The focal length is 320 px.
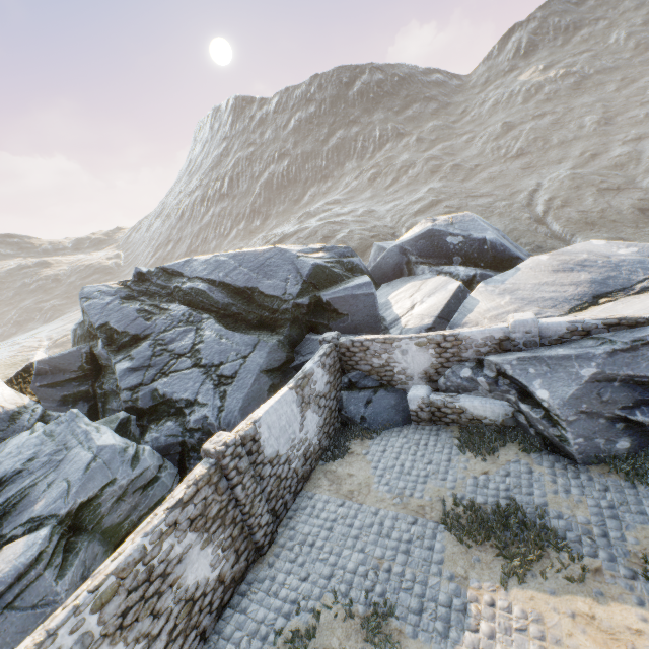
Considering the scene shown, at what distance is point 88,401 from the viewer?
15.5 meters

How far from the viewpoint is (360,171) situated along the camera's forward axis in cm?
6644

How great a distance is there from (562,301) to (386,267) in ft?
32.3

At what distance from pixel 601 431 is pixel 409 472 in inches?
196

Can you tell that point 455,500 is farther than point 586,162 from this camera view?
No

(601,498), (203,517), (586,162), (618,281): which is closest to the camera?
(203,517)

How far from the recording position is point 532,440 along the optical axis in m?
9.14

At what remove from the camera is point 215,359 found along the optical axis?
486 inches

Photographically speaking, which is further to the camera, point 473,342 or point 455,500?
point 473,342

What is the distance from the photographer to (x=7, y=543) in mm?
7805

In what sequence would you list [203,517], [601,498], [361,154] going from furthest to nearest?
[361,154], [601,498], [203,517]

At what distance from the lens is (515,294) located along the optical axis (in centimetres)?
1325

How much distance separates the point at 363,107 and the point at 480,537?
91.3m

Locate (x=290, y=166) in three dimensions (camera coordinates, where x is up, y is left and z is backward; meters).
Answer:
(38.05, 8.20, -78.31)

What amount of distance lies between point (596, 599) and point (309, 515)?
6112mm

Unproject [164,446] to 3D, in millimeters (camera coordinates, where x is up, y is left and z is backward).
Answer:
(-4157, 5433, -11039)

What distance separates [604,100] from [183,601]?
72764mm

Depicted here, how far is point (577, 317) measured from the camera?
917cm

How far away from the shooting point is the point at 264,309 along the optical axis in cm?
1486

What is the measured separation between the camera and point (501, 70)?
74812 millimetres

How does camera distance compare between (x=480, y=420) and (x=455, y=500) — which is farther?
(x=480, y=420)

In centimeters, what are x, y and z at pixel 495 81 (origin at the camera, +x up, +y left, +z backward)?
(5501, -3870, -7350)

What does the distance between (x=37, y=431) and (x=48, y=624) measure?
791 cm
